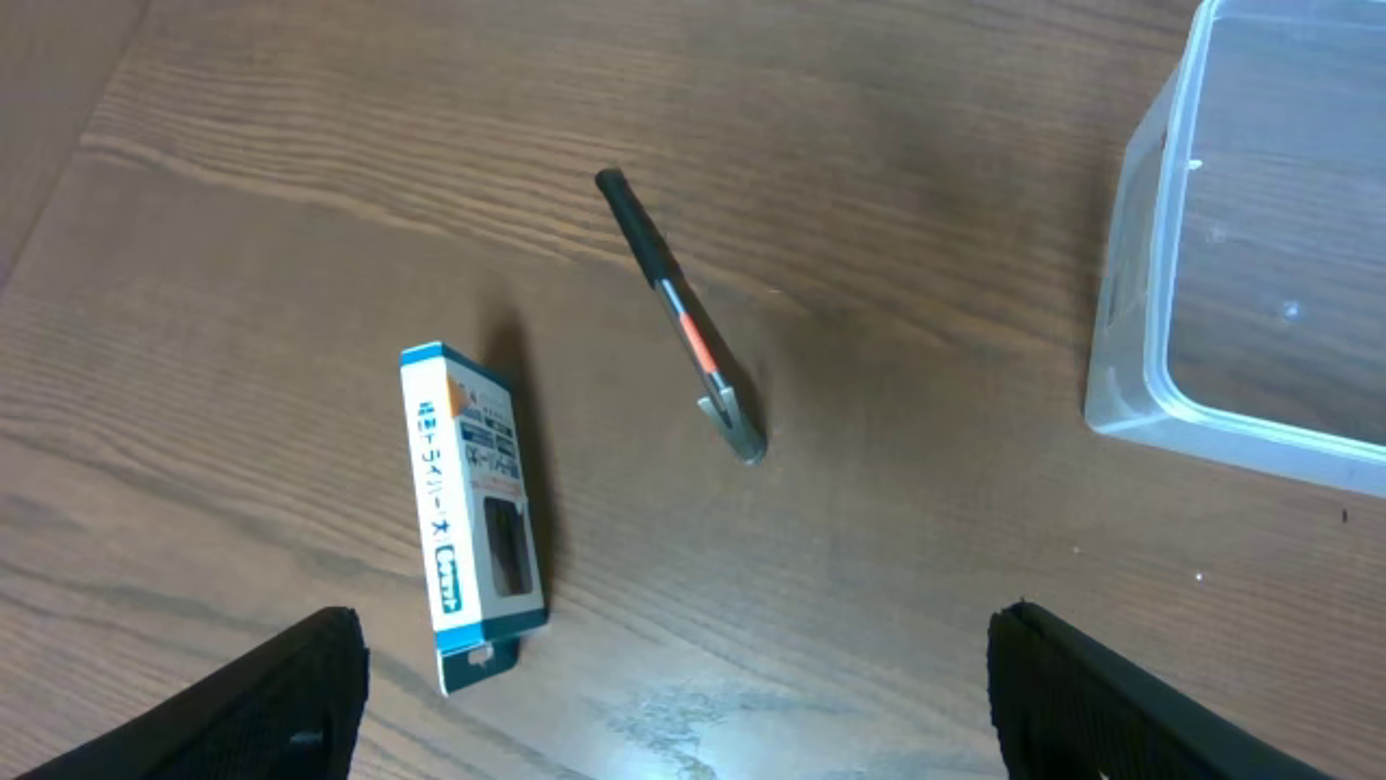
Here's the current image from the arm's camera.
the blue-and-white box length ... 153 mm
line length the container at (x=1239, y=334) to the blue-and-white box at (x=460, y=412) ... 376 mm
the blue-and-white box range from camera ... 315 mm
